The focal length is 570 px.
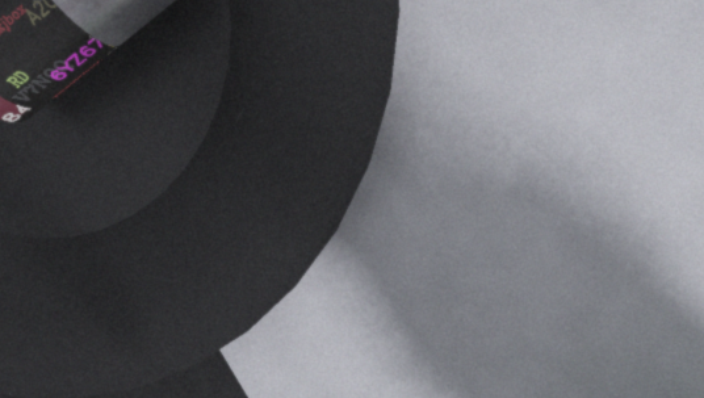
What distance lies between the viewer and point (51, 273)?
165mm

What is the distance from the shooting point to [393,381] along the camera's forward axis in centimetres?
16.4

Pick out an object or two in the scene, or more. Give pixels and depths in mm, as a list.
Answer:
- battery (54, 4): 128 mm
- plate (103, 176): 164 mm

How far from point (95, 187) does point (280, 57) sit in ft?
0.222

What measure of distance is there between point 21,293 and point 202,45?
9.1 cm

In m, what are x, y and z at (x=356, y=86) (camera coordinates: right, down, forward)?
(0.001, -0.028, 0.143)

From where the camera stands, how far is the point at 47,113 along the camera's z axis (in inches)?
6.46

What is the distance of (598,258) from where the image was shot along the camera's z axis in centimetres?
15.4

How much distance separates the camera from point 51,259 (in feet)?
0.545

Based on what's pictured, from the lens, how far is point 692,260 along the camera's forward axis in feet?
0.498

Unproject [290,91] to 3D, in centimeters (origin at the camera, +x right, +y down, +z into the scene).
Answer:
(-1.6, -2.8, 14.8)

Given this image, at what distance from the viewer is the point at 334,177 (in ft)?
0.477

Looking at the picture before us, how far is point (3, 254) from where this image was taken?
0.168 metres
